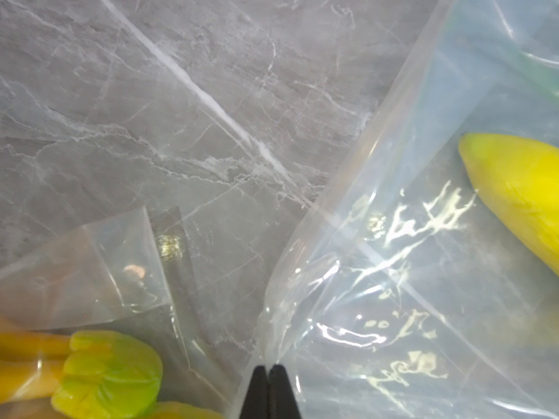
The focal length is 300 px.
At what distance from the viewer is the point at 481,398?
0.14 metres

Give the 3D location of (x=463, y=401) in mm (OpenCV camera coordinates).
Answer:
(83, 81, 138)

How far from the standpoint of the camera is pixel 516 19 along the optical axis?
0.15 m

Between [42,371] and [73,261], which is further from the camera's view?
[73,261]

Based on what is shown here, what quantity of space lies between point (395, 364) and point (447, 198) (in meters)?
0.08

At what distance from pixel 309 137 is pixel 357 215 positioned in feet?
0.14

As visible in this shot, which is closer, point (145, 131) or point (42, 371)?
point (42, 371)

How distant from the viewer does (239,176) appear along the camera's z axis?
0.15 metres

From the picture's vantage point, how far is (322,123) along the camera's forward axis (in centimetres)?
14.9

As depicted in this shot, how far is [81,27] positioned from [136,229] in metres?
0.10

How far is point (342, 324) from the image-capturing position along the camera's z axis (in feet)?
0.46

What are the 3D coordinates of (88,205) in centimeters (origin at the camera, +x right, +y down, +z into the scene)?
(-9.6, -0.2, 14.9)

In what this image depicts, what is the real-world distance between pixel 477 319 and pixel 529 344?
0.03 meters

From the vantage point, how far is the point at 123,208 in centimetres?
14.9

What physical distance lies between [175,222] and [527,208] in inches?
6.07

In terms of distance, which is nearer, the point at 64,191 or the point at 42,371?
the point at 42,371

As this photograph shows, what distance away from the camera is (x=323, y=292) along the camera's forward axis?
0.14m

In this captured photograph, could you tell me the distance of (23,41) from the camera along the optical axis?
0.512ft

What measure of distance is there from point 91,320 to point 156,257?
42mm

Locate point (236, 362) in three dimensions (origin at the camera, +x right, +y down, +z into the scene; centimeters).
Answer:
(-2.1, 6.8, 14.2)

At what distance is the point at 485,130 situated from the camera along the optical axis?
5.79 inches
